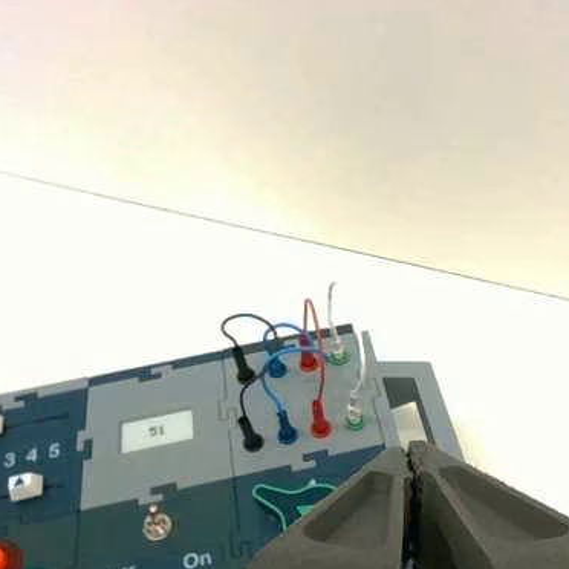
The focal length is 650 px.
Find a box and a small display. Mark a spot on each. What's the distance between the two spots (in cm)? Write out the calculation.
Box: pixel (187, 568), depth ≈ 38.2 cm
Small display: pixel (155, 430), depth ≈ 44.5 cm
Difference across the image ≈ 8.4 cm
Depth difference = 44.5 − 38.2 = 6.3 cm
Total distance = √(difference across the image² + depth difference²) = √(8.4² + 6.3²) = 10.5 cm
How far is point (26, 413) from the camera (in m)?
0.460
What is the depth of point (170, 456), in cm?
43.1
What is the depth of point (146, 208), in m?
0.736
